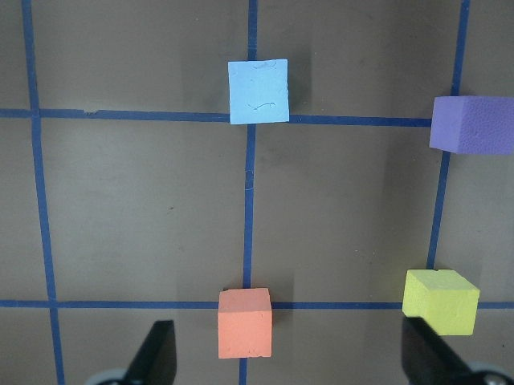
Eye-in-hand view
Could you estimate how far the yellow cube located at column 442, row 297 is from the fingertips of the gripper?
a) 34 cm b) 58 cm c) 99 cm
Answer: a
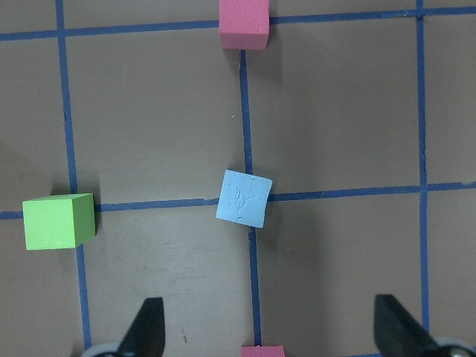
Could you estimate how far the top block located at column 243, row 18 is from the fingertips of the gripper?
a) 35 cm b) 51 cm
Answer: a
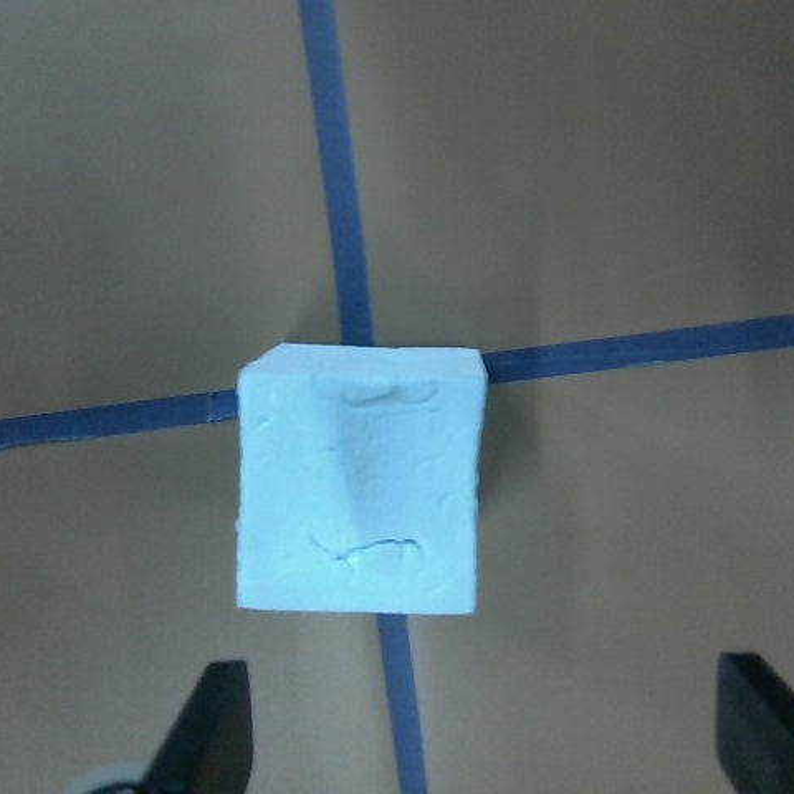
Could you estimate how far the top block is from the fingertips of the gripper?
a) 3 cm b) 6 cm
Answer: b
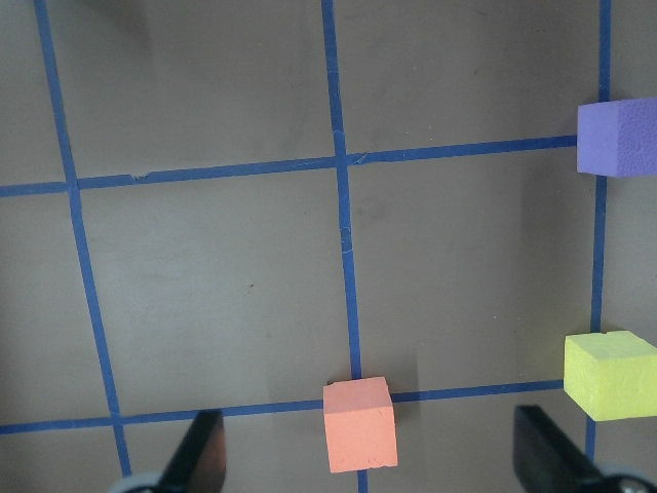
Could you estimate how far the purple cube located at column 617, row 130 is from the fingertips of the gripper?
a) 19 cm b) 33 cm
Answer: b
